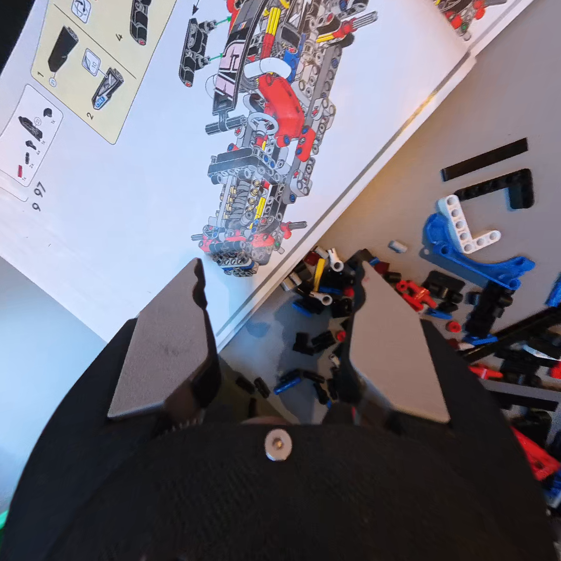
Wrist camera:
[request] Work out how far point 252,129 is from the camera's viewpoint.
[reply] The depth is 0.13 m.
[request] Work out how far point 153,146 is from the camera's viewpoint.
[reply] The depth is 0.14 m.
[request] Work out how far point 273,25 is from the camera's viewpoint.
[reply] The depth is 0.11 m.
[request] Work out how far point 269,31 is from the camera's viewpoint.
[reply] The depth is 0.11 m.
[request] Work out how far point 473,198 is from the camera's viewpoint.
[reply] The depth is 0.14 m.
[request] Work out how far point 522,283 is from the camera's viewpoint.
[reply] The depth is 0.16 m.
